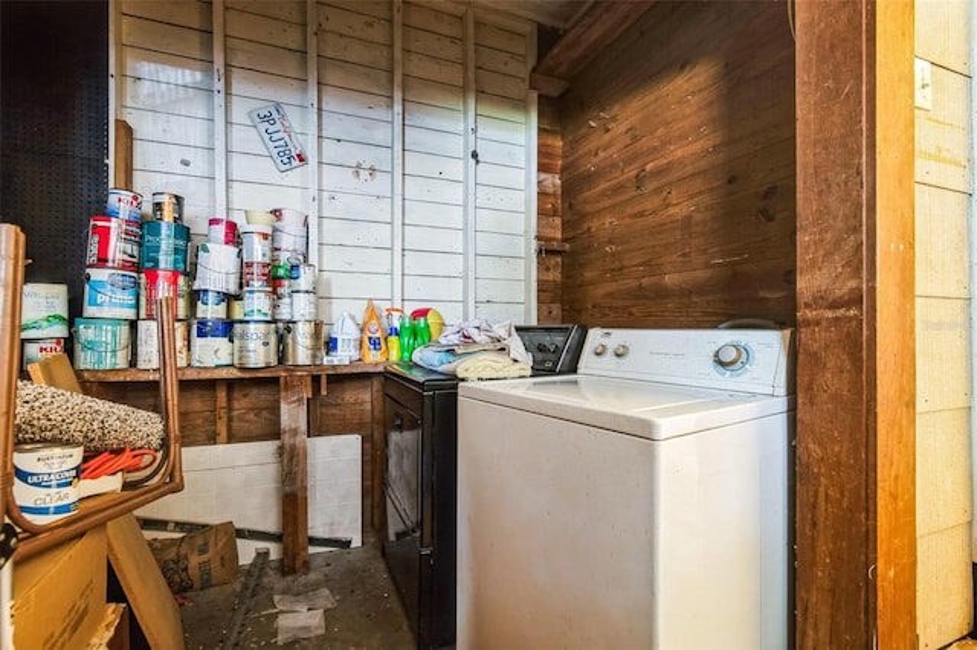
What's the z-distance of the folded cloth seen at column 472, row 363 from the camera? In centimetres, please.
206 centimeters

What's the z-distance of the washing machine lid from the camera? In centimetres, please.
147 centimeters

What's the z-distance of the wooden shelf from the camera? In centimetres, please.
242 centimeters

What's the z-distance of the washing machine control panel seen at column 695, row 357 from the camera? In centimetres, please.
182 centimeters

What's the z-distance of the paint bucket seen at column 46, row 479 from the camera? In centimetres, please.
117 centimeters

